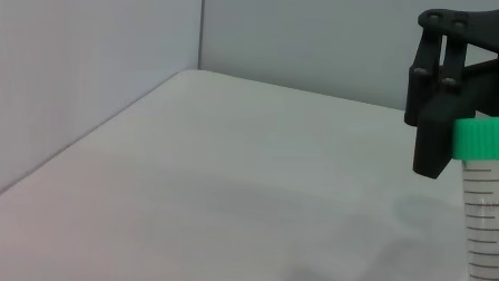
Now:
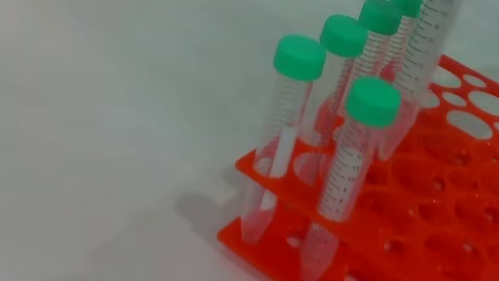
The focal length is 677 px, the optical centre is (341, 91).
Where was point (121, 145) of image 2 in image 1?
out of view
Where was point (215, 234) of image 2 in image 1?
out of view
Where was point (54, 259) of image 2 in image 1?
out of view
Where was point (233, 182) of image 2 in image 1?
out of view
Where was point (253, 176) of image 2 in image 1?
out of view
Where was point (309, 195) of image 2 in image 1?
out of view
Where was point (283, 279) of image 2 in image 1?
out of view
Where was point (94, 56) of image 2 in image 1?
out of view
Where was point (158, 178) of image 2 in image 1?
out of view
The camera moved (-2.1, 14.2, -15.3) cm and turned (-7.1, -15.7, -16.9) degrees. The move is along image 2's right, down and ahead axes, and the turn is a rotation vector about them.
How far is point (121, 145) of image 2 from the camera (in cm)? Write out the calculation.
Match in image 1: out of view, so can't triangulate
Estimated depth ≈ 37.7 cm
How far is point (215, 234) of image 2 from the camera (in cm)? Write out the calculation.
Match in image 1: out of view, so can't triangulate
Estimated depth ≈ 34.2 cm
